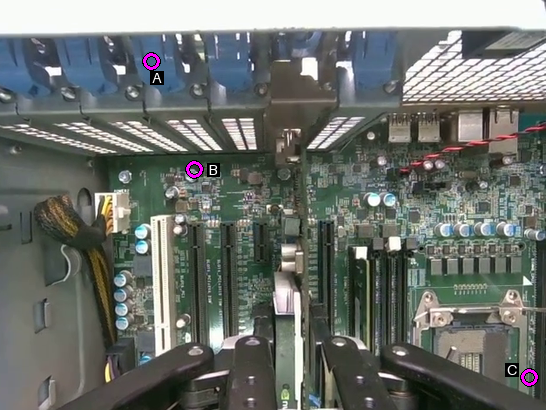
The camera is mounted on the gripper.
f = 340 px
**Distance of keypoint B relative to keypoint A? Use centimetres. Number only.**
12.5

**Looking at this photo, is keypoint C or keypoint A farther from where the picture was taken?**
keypoint C

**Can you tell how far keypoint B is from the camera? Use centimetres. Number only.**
21.7

